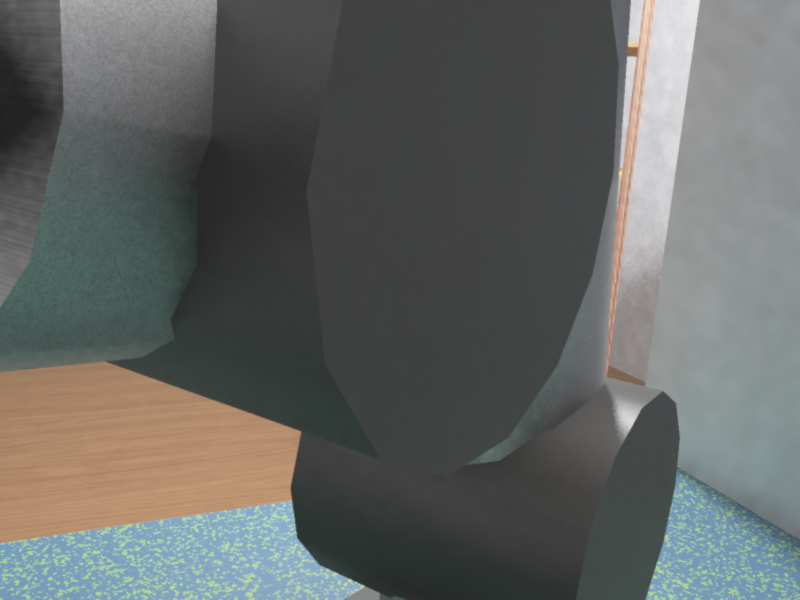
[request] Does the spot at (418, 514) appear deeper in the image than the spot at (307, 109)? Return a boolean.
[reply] True
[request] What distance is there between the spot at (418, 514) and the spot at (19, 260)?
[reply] ~197 mm.
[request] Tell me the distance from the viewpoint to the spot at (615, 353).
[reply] ~3144 mm.
